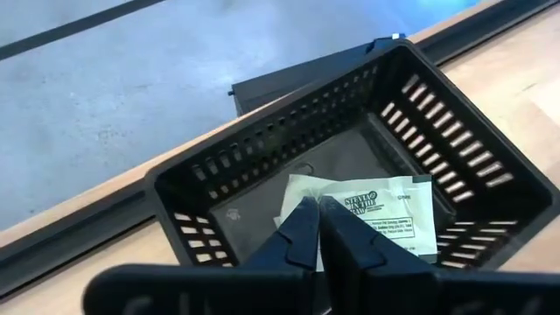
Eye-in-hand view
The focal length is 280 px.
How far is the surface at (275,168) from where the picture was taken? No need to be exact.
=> 18 cm
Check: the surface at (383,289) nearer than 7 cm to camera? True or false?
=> true
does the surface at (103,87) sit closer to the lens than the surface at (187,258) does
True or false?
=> false
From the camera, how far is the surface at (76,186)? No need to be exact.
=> 100 cm
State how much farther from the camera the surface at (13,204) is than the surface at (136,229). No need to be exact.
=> 81 cm
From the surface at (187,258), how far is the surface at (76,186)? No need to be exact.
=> 113 cm
